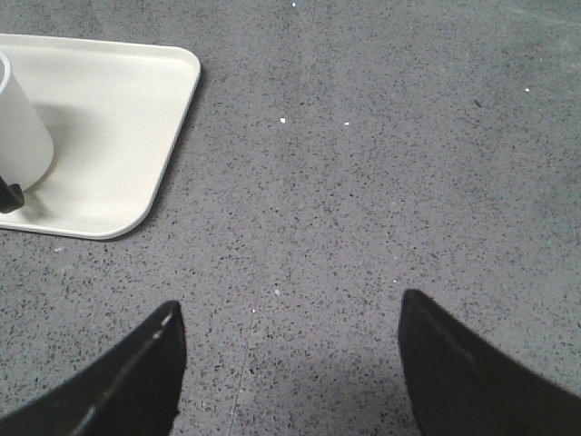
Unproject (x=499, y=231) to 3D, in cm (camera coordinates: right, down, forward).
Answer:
(15.6, 1.7, 33.2)

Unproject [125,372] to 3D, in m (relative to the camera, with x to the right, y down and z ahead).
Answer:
(-0.029, 0.029, 0.079)

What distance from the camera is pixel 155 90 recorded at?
0.422 meters

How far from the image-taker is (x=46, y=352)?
0.941ft

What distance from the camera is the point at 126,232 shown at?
0.335 m

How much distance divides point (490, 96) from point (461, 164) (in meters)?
0.091

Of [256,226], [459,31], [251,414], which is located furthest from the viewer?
[459,31]

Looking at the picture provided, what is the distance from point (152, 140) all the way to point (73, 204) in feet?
0.271

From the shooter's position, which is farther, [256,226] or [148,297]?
[256,226]

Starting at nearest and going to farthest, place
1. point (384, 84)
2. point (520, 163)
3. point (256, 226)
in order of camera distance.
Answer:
point (256, 226) < point (520, 163) < point (384, 84)

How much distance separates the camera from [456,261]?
1.045 feet

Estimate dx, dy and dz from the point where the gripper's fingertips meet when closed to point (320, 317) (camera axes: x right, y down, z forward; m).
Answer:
(0.018, 0.041, 0.180)

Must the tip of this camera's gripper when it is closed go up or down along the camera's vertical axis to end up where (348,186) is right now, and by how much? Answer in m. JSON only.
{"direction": "up", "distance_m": 0.049}

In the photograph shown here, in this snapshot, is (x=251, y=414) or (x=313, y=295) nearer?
(x=251, y=414)

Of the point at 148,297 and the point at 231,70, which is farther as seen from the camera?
the point at 231,70

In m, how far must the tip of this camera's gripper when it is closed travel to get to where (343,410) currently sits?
0.175

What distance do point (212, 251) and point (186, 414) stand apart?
0.356 ft

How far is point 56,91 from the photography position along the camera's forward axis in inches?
16.67

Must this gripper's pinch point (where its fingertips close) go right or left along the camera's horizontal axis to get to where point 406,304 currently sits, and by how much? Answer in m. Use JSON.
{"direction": "right", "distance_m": 0.026}

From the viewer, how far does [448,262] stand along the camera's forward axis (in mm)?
318

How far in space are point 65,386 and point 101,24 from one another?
493 mm

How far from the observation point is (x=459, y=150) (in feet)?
1.235

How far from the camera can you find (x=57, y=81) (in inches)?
17.00

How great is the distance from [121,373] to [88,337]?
0.241 m

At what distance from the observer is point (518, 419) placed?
0.062m

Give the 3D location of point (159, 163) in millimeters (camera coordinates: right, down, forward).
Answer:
(-106, -37, 371)

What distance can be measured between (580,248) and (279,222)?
21.7 cm
